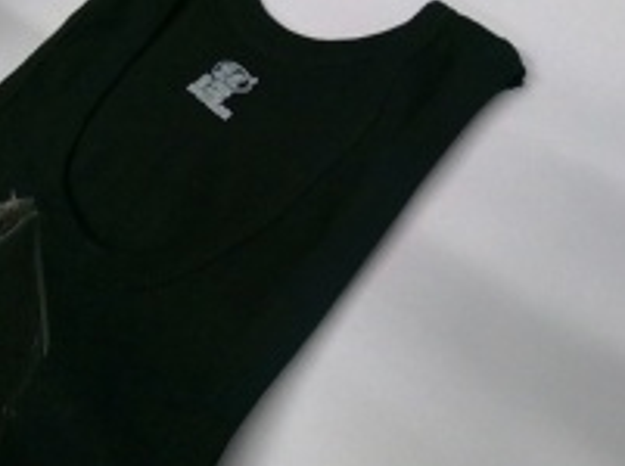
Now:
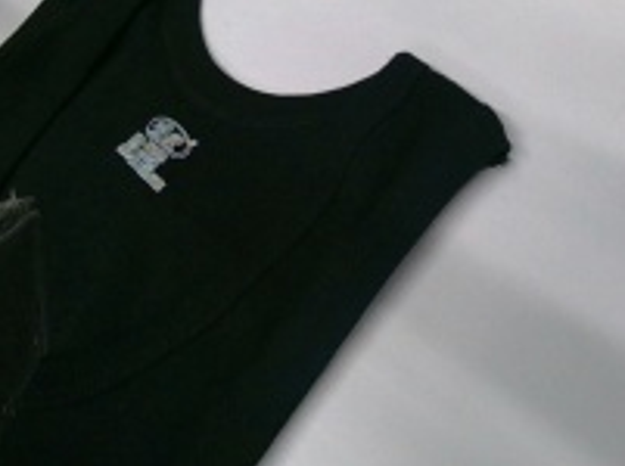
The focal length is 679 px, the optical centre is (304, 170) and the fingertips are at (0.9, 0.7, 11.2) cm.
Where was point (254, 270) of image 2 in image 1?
[311, 176]
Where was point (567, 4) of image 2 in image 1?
out of view
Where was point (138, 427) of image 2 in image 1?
[217, 299]
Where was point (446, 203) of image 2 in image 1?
[472, 116]
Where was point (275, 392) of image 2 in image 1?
[333, 267]
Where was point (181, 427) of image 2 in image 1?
[254, 297]
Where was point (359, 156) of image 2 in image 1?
[398, 83]
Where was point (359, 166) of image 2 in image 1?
[399, 90]
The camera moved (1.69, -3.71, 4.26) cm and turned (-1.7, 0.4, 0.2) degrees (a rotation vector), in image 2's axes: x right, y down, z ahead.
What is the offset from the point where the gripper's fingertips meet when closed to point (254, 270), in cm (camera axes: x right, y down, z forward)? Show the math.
Match in image 1: (311, 176)
Lens distortion: small
With the camera's turn undone = (311, 176) rotated by (1.7, -0.4, -0.2) degrees = (306, 156)
Disparity in y = 156 − 270 = -114 px
Pixels from centre = 156 − 170 = -14 px
Depth = (focal length × move down − pixels from centre × move ahead) ÷ disparity = (679 × (-3.71) − (-14) × 4.26) ÷ (-114) = (-2519.09 − (-59.64)) ÷ (-114) = -2459.45 ÷ (-114) = 21.6 cm
Right of the camera = (x − centre x) × depth ÷ focal length = (254 − 304) × 21.6 ÷ 679 = -1.6 cm
Down from the camera = (y − centre y) × depth ÷ focal length = (270 − 170) × 21.6 ÷ 679 = 3.2 cm
Offset = (right, down, depth) − fingertips = (-1.6, 3.2, 21.6) − (0.9, 0.7, 11.2) = (-2.5, 2.5, 10.4) cm
Would the fingertips close on that exact spot? no
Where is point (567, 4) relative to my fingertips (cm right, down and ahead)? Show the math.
Match in image 1: out of view, so can't triangulate
Depth by eye ≈ 23.0 cm
Right of the camera = (x − centre x) × depth ÷ focal length = (567 − 304) × 23.0 ÷ 679 = 8.9 cm
Down from the camera = (y − centre y) × depth ÷ focal length = (4 − 170) × 23.0 ÷ 679 = -5.6 cm
Offset = (right, down, depth) − fingertips = (8.9, -5.6, 23.0) − (0.9, 0.7, 11.2) = (8.0, -6.3, 11.8) cm
Would the fingertips close on that exact spot? no
